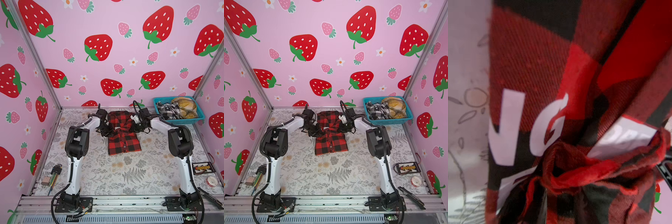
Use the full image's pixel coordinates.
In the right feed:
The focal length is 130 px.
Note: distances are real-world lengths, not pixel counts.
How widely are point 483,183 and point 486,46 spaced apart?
2.65 inches

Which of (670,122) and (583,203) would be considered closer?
(583,203)

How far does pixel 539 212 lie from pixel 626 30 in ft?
0.329

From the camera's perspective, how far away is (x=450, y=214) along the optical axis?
68mm

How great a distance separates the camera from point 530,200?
72 millimetres

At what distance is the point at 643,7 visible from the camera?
0.203 ft

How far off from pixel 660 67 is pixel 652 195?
0.310 feet

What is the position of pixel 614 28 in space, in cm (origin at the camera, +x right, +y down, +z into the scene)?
(2.8, -3.9, 6.4)

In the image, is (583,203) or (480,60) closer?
(480,60)

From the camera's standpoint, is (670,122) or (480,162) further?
(670,122)

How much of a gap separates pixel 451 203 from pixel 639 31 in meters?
0.128

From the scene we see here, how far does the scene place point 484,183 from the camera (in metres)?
0.071

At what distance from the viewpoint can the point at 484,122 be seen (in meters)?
0.058

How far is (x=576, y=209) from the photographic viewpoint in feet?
0.231

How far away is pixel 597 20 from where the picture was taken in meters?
0.057

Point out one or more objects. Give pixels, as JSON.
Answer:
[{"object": "white block letters", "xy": [507, 126]}]

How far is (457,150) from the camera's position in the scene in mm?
57

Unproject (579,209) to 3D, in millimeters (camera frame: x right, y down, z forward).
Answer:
(11, 51, 68)
